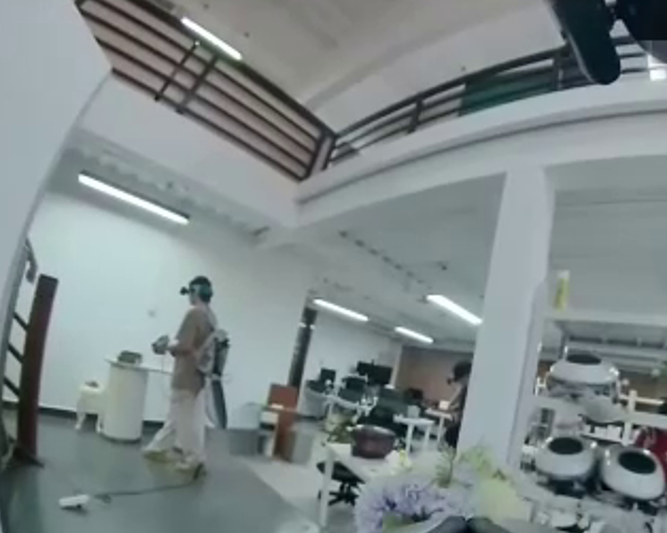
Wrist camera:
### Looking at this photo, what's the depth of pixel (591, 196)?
2031 mm

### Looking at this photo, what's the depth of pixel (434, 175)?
2346 mm

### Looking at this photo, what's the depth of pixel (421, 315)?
6085 mm

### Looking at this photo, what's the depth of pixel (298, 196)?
3854 mm

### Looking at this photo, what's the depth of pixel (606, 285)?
2938 mm

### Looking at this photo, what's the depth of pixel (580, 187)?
1666 mm

